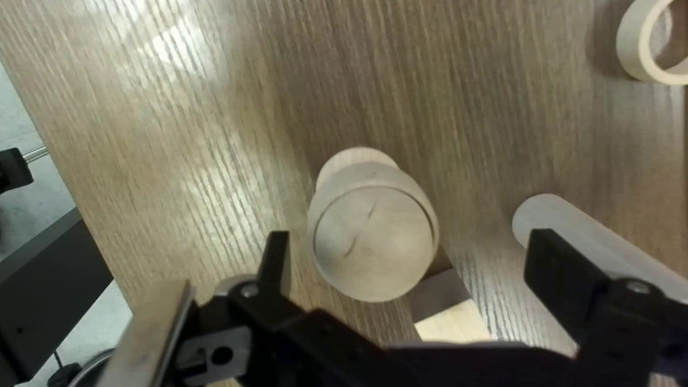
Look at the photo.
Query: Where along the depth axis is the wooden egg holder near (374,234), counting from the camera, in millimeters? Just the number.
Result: 147
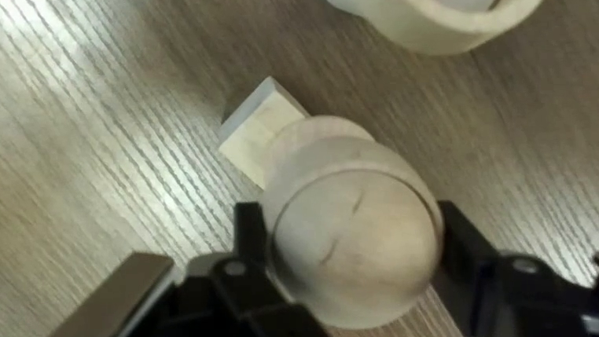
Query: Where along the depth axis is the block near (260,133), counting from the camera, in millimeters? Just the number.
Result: 204
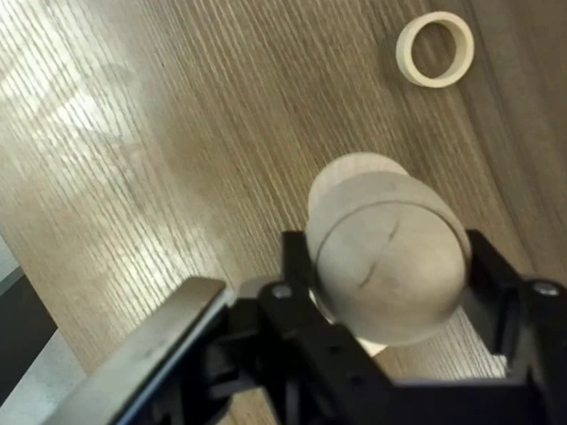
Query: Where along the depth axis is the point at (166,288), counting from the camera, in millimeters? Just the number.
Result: 332
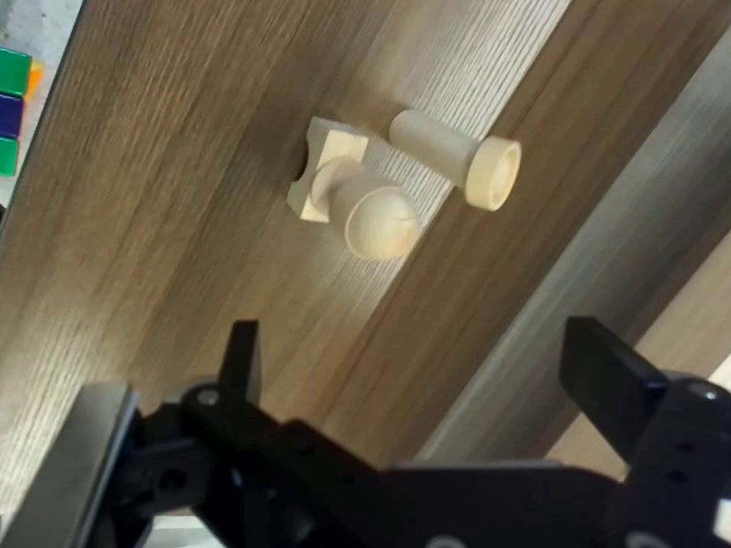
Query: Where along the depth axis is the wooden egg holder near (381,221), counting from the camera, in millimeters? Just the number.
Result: 305
